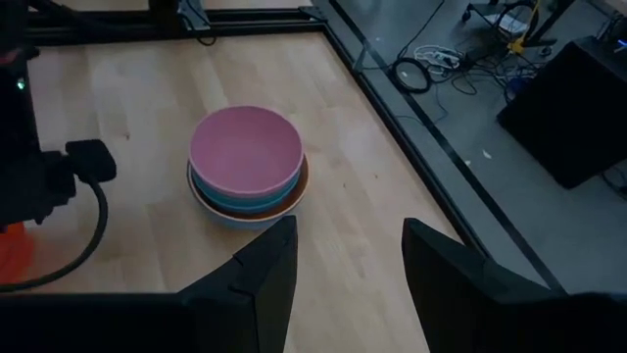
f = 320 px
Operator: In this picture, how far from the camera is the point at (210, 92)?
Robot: 0.612 metres.
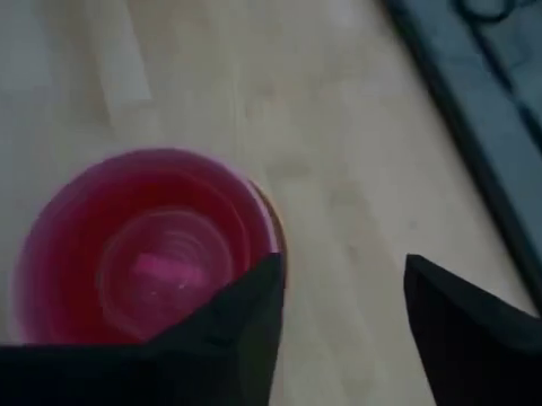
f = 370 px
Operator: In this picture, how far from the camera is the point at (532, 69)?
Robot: 1.485 metres.
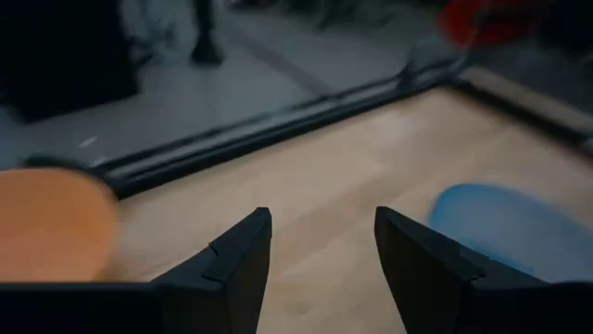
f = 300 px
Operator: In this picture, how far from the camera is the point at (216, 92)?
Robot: 2.032 metres.
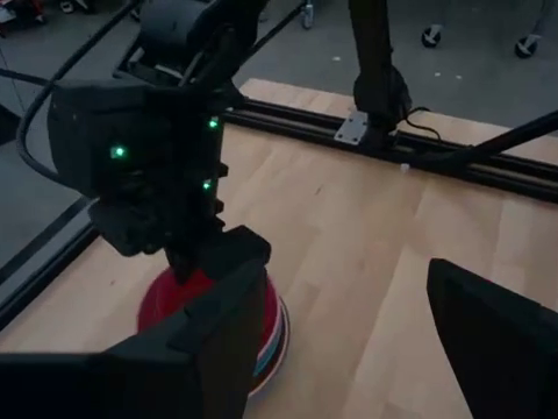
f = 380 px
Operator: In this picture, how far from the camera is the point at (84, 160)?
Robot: 0.259 metres.
